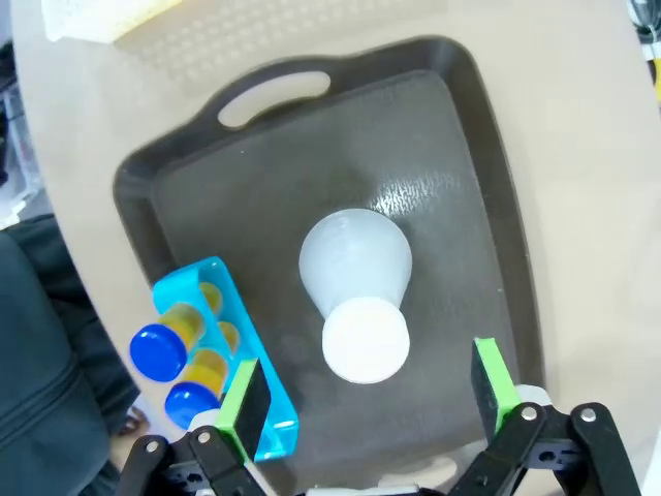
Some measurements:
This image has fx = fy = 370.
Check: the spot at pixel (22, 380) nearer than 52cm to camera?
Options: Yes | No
Yes
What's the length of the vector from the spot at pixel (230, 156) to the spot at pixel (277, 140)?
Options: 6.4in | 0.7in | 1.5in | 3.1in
1.5in
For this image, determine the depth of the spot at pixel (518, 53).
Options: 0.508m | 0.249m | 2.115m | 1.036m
0.249m
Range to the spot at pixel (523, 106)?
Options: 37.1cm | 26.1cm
26.1cm
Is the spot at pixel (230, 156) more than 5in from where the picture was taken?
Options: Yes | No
Yes
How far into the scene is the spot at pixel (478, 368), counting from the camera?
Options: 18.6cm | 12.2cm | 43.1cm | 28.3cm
12.2cm
